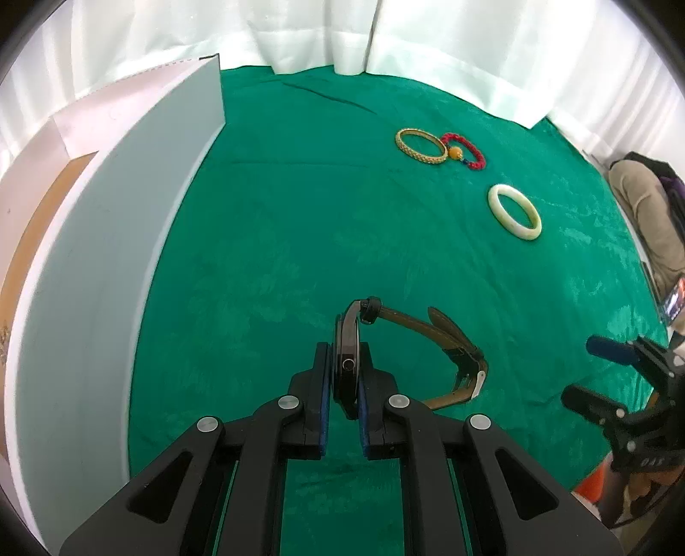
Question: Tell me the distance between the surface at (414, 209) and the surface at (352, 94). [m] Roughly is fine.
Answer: roughly 0.25 meters

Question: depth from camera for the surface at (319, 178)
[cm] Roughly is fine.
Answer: roughly 23 centimeters

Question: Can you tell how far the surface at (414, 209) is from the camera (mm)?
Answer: roughly 227 millimeters

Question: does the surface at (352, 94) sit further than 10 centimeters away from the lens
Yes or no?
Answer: yes

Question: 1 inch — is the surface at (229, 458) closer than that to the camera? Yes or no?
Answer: no

